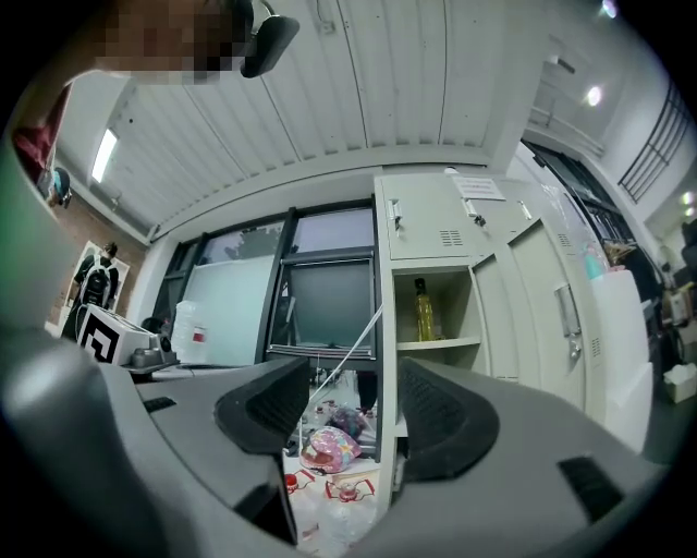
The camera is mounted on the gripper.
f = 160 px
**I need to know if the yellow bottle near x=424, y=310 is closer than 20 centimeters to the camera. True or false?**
false

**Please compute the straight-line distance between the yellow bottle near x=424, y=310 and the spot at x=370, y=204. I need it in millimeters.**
1474

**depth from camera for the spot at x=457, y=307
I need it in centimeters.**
55.8

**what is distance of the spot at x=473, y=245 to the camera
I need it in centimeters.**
45.4

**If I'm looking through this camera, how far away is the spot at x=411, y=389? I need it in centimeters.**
8.3

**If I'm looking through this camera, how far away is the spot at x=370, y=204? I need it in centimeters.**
165.9

